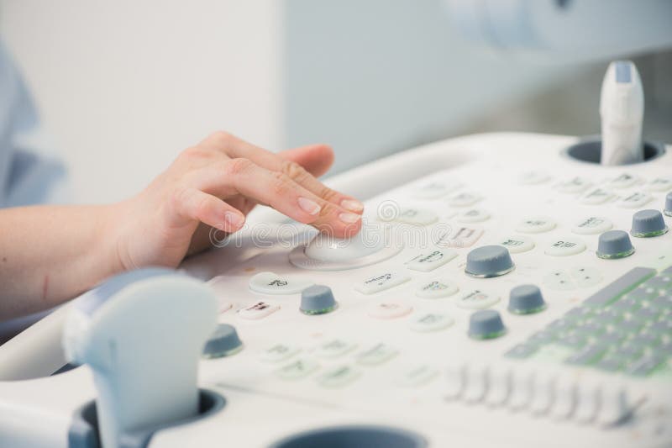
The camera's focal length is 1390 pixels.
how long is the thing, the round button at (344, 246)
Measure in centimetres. Approximately 4.9 centimetres
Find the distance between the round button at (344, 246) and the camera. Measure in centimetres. Approximately 87.2 centimetres
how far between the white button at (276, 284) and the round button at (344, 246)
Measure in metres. Approximately 0.056 metres
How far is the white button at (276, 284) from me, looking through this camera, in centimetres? Approximately 84.2 centimetres
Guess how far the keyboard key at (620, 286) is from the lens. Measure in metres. Approximately 0.765 metres
